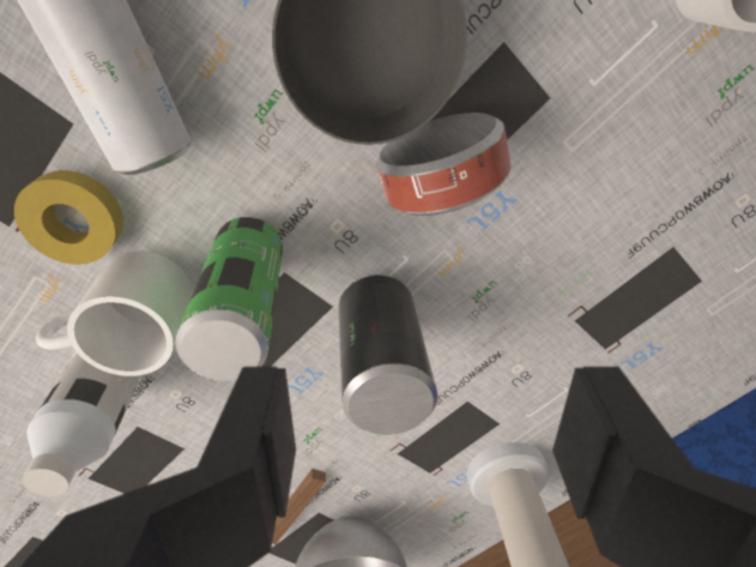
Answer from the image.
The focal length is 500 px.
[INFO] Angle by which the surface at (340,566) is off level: 51 degrees
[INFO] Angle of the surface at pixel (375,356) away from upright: 0 degrees
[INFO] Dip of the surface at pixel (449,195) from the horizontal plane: 7 degrees
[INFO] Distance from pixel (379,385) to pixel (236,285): 11 cm
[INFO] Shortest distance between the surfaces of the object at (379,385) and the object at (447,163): 8 cm
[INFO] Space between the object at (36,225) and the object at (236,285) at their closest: 7 cm
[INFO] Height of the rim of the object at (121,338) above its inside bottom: 6 cm
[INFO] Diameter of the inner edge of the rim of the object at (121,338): 6 cm
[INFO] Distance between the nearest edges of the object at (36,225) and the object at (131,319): 1 cm
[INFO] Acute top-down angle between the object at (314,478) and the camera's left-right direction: 59 degrees
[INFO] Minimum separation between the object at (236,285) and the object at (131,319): 3 cm
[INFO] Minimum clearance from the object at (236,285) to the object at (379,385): 6 cm
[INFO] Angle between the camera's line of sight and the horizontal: 58 degrees
